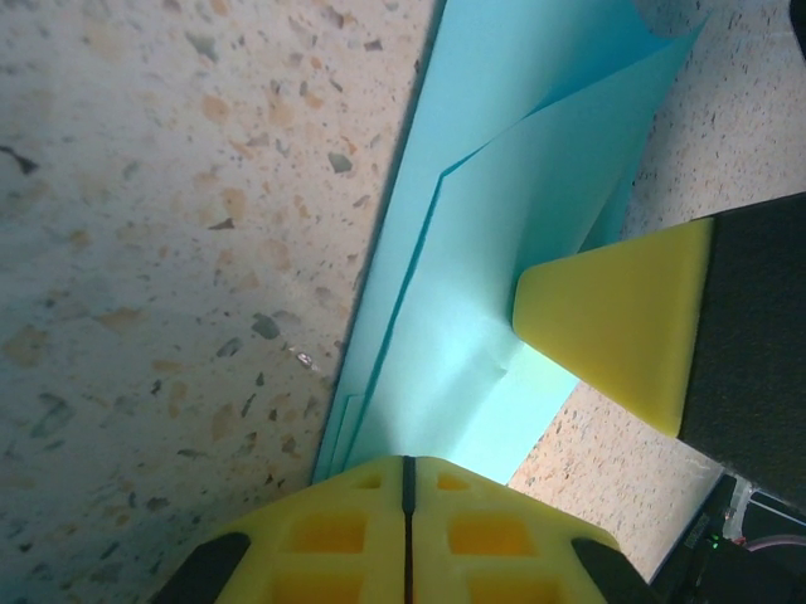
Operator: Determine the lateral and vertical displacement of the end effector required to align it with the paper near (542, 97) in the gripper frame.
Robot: 0.027 m right; 0.064 m up
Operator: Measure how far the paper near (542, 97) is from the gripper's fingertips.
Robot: ~0.082 m
